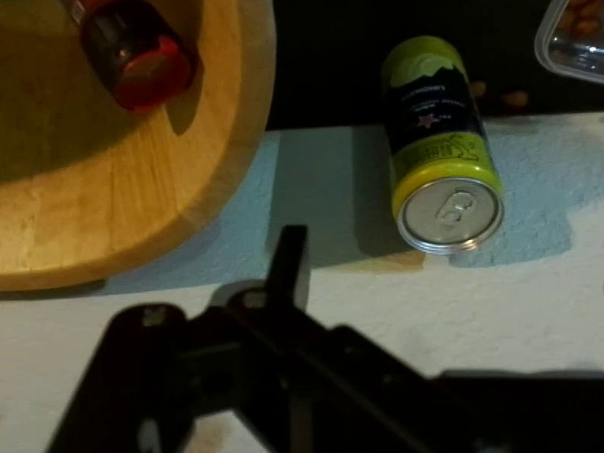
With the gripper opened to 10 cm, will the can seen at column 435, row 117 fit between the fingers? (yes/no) Yes.
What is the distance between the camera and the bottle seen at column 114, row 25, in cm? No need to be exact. Estimated at 25 cm.
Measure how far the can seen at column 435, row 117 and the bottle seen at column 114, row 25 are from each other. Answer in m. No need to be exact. It's about 0.16 m.
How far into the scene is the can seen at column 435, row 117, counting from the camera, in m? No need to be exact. It's about 0.30 m away.
